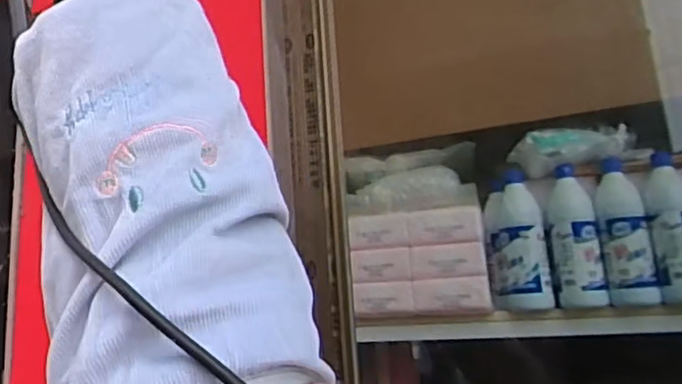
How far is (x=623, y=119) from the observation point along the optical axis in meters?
1.045

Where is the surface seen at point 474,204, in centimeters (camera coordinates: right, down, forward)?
(22.2, 1.9, 105.8)

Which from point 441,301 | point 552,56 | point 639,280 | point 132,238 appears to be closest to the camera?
point 132,238

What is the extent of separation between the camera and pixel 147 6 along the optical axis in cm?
29.1

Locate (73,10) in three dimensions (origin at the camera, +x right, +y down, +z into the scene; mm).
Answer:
(-130, -89, 286)

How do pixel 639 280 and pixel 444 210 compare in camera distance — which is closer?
pixel 639 280

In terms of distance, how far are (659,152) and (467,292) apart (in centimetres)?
39.0

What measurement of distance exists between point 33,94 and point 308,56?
2.422 feet

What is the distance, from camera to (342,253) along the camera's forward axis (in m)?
0.937

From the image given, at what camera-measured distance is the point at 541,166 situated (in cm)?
105.7

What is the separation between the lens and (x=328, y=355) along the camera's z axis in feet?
2.984

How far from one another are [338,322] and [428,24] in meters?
1.100

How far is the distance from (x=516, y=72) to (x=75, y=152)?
1.280 m

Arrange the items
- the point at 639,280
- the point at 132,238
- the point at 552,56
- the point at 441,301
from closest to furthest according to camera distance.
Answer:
1. the point at 132,238
2. the point at 639,280
3. the point at 441,301
4. the point at 552,56

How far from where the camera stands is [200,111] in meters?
0.280

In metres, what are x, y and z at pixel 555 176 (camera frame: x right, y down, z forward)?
(0.355, -0.027, 1.056)

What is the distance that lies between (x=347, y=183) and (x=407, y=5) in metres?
0.849

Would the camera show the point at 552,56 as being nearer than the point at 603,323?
No

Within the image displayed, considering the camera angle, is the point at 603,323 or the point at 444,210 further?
the point at 444,210

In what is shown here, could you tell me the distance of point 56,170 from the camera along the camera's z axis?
0.906 feet

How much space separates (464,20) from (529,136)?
0.700m

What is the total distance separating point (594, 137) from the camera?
105.3 cm

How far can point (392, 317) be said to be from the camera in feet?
3.517
